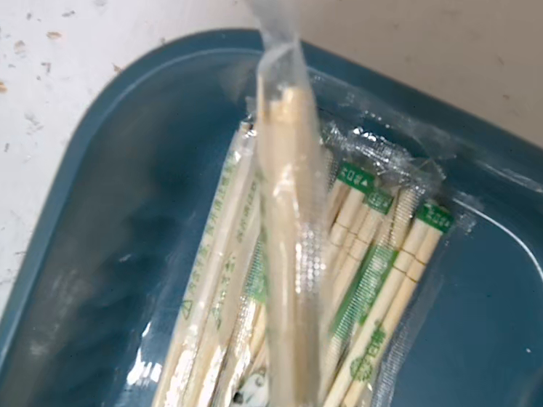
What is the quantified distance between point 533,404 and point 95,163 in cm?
15.2

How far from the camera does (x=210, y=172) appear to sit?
17.5cm

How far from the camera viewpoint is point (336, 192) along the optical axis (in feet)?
0.525

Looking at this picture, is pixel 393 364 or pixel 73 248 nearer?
pixel 73 248

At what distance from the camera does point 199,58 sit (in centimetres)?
11.6

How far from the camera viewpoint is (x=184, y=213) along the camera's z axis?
0.178m

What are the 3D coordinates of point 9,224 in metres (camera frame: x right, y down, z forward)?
(-0.107, 0.008, 0.204)

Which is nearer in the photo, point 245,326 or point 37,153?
point 245,326

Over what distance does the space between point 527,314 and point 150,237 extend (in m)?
0.129

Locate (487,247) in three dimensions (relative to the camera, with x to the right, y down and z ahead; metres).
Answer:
(0.071, 0.013, 0.159)

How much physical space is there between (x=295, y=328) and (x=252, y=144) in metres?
0.085

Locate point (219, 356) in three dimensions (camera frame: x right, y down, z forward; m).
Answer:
(-0.018, 0.050, 0.175)

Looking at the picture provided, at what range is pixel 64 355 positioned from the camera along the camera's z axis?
16.4 cm

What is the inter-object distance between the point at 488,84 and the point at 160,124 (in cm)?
10.7

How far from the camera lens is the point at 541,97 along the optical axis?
0.513 ft

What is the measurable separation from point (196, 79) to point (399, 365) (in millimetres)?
111

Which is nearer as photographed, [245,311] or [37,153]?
[245,311]

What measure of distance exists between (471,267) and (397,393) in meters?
0.048

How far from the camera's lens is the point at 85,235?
5.76 inches

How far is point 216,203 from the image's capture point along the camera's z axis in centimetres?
17.3

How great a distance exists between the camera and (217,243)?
172mm

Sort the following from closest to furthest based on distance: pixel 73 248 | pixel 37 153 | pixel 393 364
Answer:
1. pixel 73 248
2. pixel 393 364
3. pixel 37 153

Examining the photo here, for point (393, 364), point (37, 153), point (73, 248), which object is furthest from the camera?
point (37, 153)
